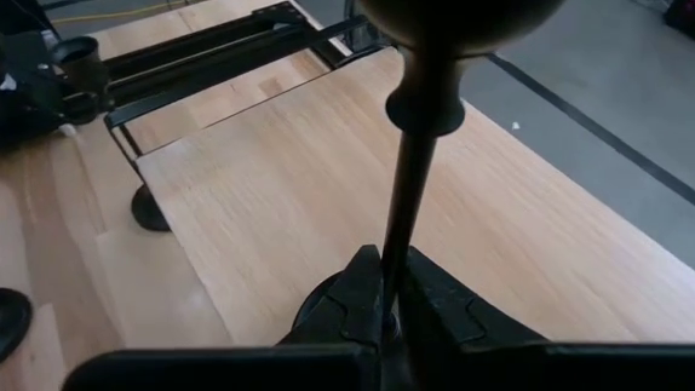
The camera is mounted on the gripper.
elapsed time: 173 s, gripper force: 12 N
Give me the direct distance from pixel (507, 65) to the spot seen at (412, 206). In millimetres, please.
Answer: approx 2068 millimetres
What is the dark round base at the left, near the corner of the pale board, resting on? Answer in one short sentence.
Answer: It is resting on the wooden surface.
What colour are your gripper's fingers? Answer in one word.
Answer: Black
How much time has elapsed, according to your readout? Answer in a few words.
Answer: 173 seconds
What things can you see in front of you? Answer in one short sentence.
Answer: I can see a dark turned object with a thin stem, a pale wooden board, a black metal frame, a wooden surface and a grey floor.
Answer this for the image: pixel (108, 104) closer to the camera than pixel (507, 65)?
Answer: Yes.
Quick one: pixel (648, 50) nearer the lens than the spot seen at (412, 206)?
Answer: No.
